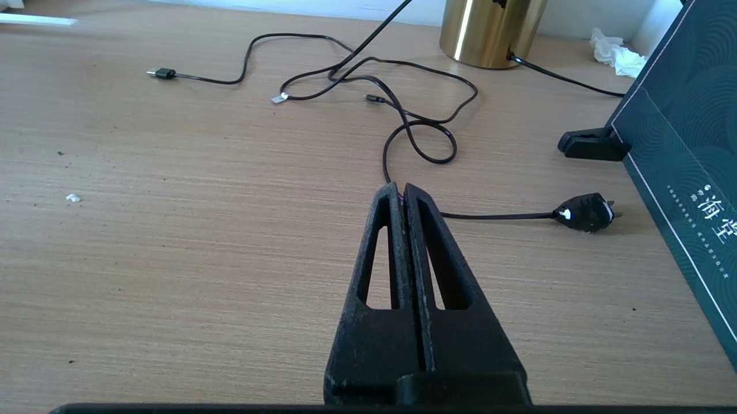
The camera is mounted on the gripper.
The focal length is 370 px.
- How far into the scene is the dark box seen at [691, 144], counting from the camera, in millimeters?
- 312 mm or so.
- Estimate the true distance between the black plug seen at [584, 212] and the dark box seen at [691, 144]. [millimeters]
- 103 mm
- Which is the closer of the two, the black plug seen at [584, 212] or point [418, 54]?
- The black plug seen at [584, 212] is closest.
- How far does point [613, 329] lie from the point of view of this shot, in millimeters?
- I'd estimate 272 mm.
- Say the depth of point [686, 330]. [millimeters]
- Its depth is about 275 mm.
